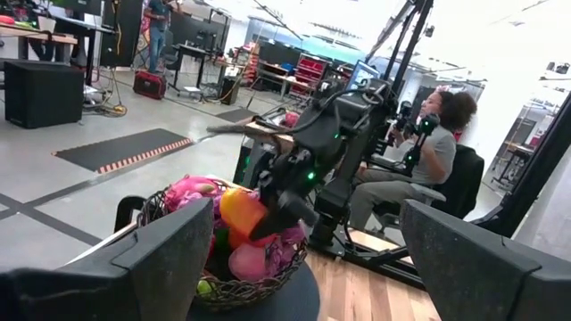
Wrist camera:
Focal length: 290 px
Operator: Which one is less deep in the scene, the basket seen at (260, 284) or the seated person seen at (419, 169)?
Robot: It looks like the basket is nearer.
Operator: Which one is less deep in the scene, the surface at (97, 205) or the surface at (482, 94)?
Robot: It looks like the surface at (97, 205) is nearer.
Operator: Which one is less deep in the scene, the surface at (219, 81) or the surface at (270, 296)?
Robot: It looks like the surface at (270, 296) is nearer.
